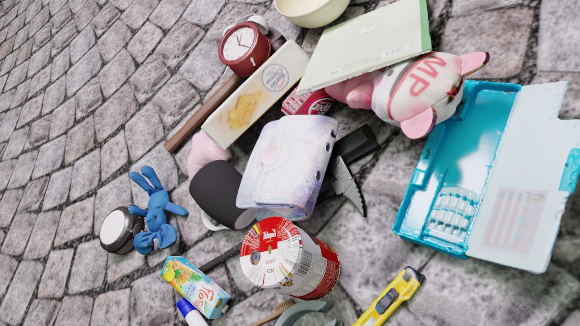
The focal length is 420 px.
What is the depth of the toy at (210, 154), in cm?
76.1
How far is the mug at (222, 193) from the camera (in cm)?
67.7
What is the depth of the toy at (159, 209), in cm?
75.9
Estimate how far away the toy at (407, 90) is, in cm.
56.0
